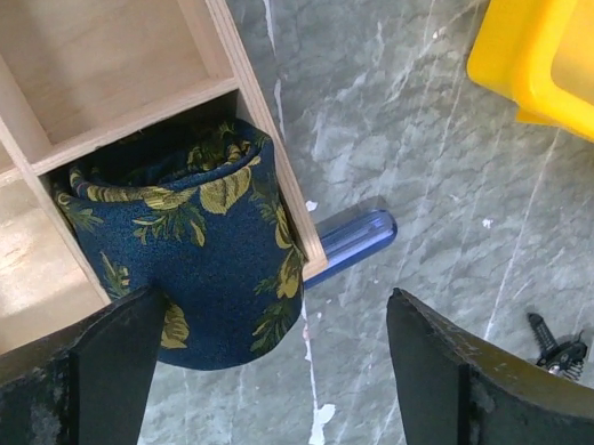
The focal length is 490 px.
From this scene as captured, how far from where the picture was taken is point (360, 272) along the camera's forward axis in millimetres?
268

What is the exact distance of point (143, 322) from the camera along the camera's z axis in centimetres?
12.8

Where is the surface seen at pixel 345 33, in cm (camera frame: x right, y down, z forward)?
(2.2, -8.7, 23.1)

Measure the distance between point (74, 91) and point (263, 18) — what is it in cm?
8.5

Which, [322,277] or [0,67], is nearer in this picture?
[0,67]

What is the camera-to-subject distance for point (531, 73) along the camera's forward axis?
19.7cm

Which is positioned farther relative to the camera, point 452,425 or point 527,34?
point 527,34

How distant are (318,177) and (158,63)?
0.295ft

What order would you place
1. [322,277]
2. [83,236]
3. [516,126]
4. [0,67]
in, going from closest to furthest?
[83,236], [0,67], [322,277], [516,126]

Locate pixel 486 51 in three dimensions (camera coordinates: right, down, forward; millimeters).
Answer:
(91, -82, 239)

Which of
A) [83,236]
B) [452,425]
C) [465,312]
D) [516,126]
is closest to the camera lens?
[452,425]

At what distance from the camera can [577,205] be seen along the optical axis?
1.010 ft

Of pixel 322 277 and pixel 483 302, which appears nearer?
pixel 322 277

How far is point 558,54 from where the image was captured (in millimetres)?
271

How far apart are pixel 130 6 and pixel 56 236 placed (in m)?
0.101

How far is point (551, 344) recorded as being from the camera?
32.6 cm

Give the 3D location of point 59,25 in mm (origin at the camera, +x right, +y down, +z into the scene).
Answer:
(-92, -77, 193)

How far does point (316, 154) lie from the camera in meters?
0.242

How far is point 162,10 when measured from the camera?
20.3 centimetres

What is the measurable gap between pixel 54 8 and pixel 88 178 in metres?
0.082

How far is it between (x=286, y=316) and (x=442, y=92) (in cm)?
15.9

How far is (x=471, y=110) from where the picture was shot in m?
0.264

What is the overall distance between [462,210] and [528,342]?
0.115 m
